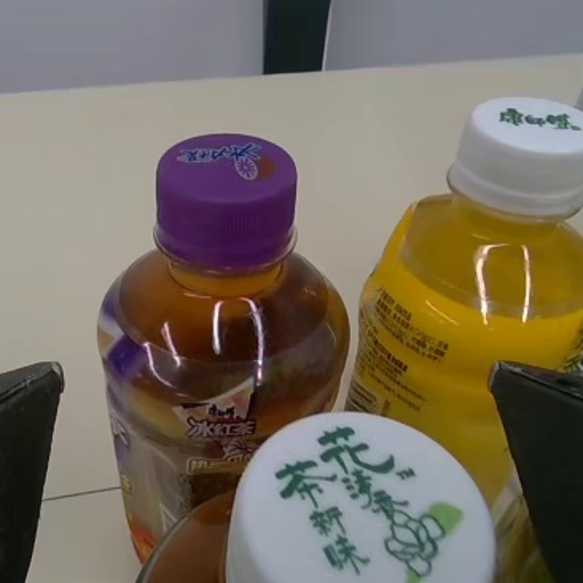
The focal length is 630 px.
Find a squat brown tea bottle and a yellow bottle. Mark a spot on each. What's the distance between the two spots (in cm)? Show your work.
Squat brown tea bottle: at (223, 324), depth ≈ 13.9 cm
Yellow bottle: at (493, 298), depth ≈ 14.5 cm
Gap across the image ≈ 6.3 cm
Depth gap = 14.5 - 13.9 = 0.6 cm
Straight-line distance = √(gap across the image² + depth gap²) = √(6.3² + 0.6²) = 6.3 cm
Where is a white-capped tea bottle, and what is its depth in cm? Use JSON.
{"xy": [359, 555], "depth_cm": 6.3}
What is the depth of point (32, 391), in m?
0.088
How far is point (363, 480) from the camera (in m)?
0.069
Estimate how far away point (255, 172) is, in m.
0.125
